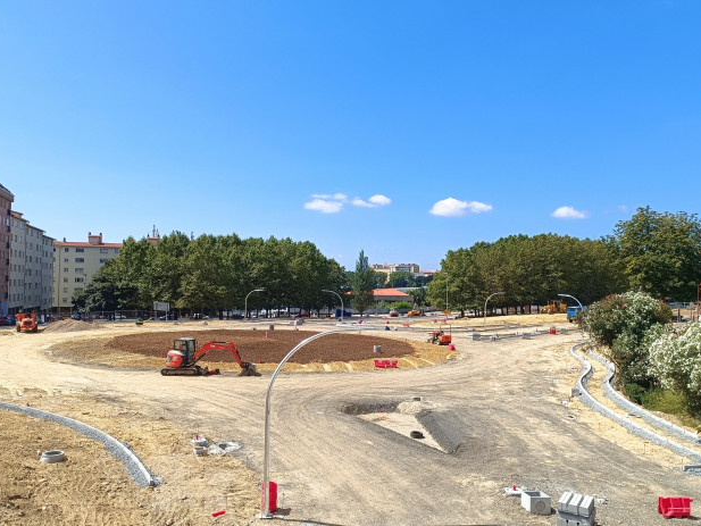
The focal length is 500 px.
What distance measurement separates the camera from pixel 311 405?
27.7 metres

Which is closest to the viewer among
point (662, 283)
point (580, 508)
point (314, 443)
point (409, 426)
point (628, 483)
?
point (580, 508)

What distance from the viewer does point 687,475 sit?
1798 cm

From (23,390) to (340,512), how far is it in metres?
25.1

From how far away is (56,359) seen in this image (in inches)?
1681

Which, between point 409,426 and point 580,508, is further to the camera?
point 409,426

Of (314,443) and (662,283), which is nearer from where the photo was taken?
(314,443)

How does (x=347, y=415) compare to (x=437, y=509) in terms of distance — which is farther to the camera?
(x=347, y=415)

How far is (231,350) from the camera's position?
4074 centimetres

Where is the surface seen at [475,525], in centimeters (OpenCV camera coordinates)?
(349, 734, 1391)

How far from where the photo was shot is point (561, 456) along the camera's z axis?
19.9 meters

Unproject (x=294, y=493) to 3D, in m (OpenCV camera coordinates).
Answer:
(-1.79, 7.41, 15.93)

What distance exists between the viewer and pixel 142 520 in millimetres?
13888

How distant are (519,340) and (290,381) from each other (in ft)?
125

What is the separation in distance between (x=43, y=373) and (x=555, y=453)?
3493 centimetres

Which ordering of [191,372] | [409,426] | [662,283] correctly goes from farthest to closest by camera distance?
[662,283] → [191,372] → [409,426]

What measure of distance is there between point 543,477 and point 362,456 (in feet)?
21.7

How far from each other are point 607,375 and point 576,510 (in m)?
26.3

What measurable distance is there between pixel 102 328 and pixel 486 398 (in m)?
60.8

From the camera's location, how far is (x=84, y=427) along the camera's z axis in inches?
848

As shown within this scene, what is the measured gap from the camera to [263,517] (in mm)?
14084

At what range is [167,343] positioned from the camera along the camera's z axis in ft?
169

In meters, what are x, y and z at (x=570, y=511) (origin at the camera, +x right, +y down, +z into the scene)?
(5.96, 6.73, 13.46)
